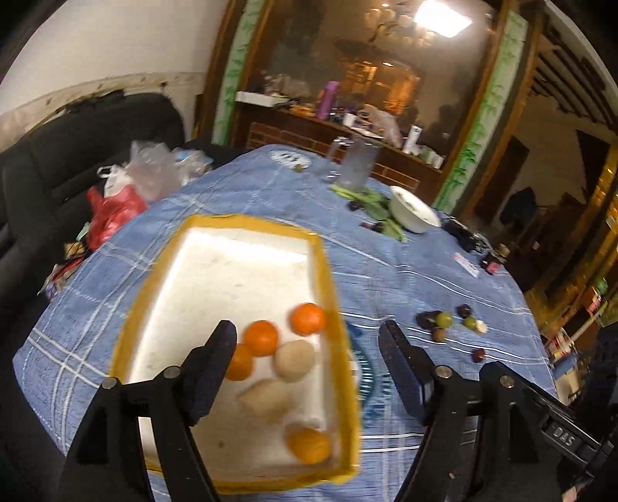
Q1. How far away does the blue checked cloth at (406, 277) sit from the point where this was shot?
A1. Seen from the camera, the blue checked cloth at (406, 277) lies at a depth of 383 mm.

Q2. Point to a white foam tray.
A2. (216, 270)

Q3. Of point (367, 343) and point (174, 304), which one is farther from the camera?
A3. Of the two, point (174, 304) and point (367, 343), the farther is point (367, 343).

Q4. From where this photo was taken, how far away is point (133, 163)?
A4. Point (133, 163) lies at roughly 525 mm from the camera.

